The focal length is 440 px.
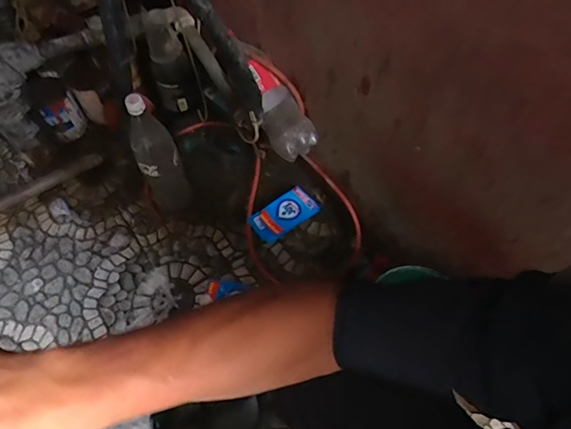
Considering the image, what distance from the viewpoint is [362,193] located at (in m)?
0.882

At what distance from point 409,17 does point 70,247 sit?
33.17 inches

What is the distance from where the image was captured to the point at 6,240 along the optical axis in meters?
0.993

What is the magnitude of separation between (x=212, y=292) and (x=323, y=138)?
0.394 meters

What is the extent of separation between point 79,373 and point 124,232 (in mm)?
777

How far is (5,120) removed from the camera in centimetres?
92.7

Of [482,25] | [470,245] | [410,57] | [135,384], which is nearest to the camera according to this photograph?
[135,384]

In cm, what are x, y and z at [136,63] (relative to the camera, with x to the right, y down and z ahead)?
(-34.4, -35.0, 102.3)

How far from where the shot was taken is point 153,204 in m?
1.028

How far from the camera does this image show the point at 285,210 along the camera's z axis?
993 mm

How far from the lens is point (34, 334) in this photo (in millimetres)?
891

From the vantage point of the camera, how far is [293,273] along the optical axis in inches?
36.97

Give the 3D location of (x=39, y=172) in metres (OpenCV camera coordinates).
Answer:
(-0.588, -0.099, 1.056)

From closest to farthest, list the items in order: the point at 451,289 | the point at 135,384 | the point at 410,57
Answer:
the point at 135,384 < the point at 451,289 < the point at 410,57

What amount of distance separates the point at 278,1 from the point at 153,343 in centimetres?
65.1

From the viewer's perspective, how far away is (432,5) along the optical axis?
464 millimetres

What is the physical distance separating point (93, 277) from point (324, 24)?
2.272ft

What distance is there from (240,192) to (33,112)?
0.500m

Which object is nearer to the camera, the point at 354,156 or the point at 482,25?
the point at 482,25

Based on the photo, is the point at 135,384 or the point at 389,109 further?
the point at 389,109

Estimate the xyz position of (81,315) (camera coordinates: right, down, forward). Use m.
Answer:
(-0.419, 0.208, 0.908)

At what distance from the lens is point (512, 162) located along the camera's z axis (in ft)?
1.670

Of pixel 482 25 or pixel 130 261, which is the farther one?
pixel 130 261
